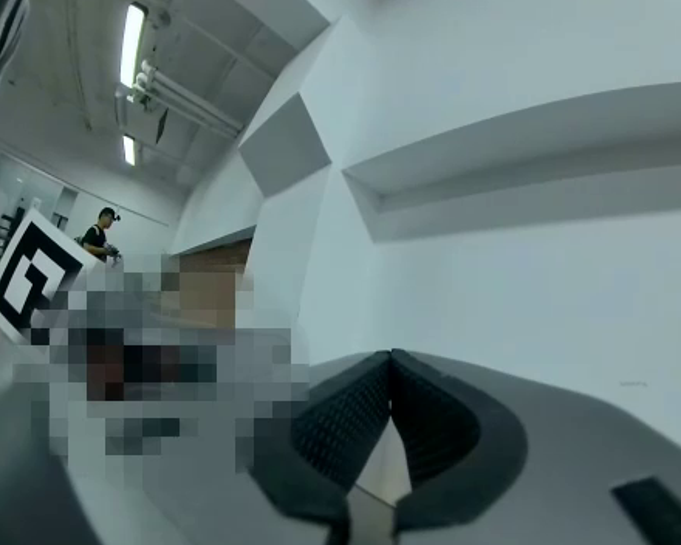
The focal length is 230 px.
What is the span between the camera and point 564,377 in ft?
0.870

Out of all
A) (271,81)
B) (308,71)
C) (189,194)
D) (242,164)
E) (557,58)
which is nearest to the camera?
(557,58)

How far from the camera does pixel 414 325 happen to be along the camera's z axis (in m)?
0.500

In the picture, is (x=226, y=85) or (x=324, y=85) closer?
(x=324, y=85)

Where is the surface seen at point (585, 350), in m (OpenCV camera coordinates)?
(0.381, 0.145, 0.246)

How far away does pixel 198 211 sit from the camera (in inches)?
101.55

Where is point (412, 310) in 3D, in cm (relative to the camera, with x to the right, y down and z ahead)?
(15.9, 8.8, 51.0)

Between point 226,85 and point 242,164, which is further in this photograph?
point 226,85

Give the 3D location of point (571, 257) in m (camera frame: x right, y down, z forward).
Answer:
(0.393, -0.013, 0.282)

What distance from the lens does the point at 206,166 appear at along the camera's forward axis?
360.6cm

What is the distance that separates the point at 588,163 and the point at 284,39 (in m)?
1.149

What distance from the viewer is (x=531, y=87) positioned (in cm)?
23.0

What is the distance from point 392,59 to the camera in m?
0.535

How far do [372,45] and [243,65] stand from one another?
6.077ft

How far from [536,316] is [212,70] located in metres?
3.091

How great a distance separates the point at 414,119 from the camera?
41.2 centimetres

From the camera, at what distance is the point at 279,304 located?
55.7cm

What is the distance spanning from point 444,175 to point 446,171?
0.76 inches

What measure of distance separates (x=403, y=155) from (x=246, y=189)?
1.066 m

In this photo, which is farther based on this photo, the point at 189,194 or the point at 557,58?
the point at 189,194

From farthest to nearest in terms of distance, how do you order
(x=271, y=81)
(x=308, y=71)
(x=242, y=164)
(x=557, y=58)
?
(x=271, y=81), (x=242, y=164), (x=308, y=71), (x=557, y=58)

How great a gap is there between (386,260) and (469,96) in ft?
1.388

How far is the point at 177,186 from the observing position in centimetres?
453.2
